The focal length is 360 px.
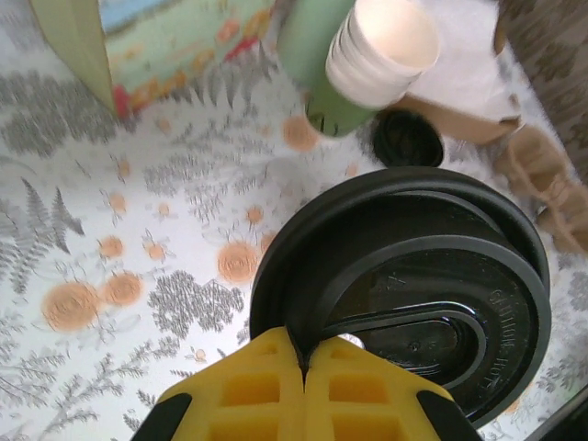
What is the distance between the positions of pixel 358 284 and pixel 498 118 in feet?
1.709

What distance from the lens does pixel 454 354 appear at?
0.354ft

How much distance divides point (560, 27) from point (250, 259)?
2.280ft

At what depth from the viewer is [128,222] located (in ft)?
1.094

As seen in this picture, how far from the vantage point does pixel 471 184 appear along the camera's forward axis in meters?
0.090

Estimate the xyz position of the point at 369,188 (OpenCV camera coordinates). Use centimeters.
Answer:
(1.8, -0.8, 8.7)

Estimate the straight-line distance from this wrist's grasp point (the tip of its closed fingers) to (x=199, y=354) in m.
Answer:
0.261

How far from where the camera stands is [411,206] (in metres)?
0.089

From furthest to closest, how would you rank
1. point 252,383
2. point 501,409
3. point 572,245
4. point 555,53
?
point 555,53 → point 572,245 → point 501,409 → point 252,383

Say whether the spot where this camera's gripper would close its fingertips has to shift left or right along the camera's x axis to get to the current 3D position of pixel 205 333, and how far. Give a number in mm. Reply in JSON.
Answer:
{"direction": "left", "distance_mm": 87}

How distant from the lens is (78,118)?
1.128ft

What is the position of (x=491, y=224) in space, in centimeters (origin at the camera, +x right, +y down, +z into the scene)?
(5.2, 0.1, 9.6)

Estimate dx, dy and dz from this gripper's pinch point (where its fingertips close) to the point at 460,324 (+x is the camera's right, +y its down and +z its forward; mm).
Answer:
(45, -5, 7)

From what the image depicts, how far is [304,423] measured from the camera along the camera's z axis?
0.056 meters

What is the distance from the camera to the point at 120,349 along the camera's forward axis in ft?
0.994

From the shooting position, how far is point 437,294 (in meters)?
0.092

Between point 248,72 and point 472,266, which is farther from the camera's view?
point 248,72

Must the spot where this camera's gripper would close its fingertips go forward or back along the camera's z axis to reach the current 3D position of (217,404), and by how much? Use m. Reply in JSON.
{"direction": "back", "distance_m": 0.033}

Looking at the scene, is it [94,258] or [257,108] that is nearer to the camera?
[94,258]

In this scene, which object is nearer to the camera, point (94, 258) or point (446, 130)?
point (94, 258)

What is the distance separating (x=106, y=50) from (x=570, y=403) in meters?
0.647

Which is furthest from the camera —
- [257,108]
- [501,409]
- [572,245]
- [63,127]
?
[572,245]

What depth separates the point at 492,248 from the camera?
0.084 m

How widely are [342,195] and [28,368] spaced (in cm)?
31.6

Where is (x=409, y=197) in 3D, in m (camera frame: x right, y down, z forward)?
(0.028, -0.006, 0.090)

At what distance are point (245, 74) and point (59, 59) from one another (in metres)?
0.191

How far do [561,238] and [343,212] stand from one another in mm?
558
